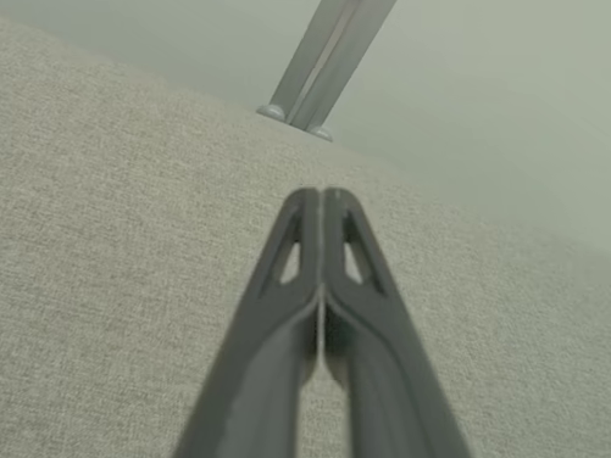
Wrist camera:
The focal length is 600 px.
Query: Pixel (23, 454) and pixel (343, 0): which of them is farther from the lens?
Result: Farther: pixel (343, 0)
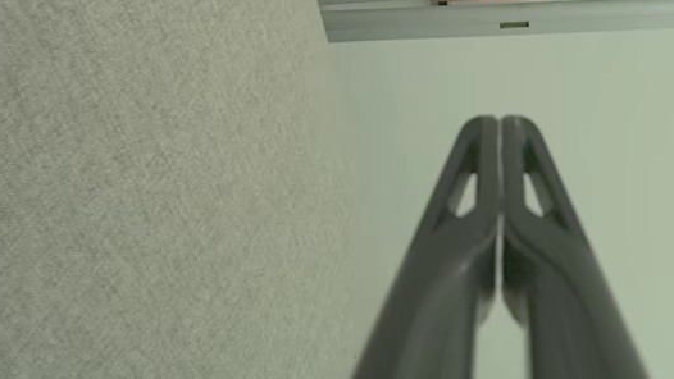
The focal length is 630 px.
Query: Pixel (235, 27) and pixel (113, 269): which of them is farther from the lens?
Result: Farther: pixel (235, 27)
